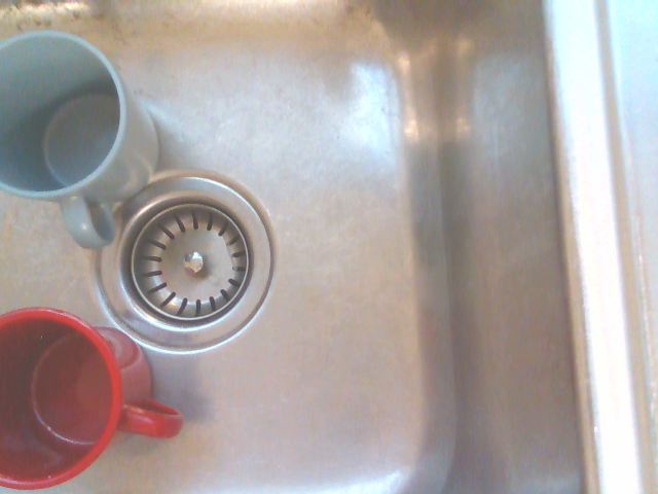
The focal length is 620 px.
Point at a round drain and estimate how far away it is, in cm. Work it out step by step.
Location: (190, 252)
Edge pixels: (132, 262), (248, 262)
Apparent size = 248 − 132 = 116 px
True size ≈ 7.3 cm
Depth = focal length × true size / apparent size = 620 × 7.3 / 116 = 39.0 cm
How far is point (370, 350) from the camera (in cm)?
38.8
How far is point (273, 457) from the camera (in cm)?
38.2
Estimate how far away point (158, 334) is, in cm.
38.6
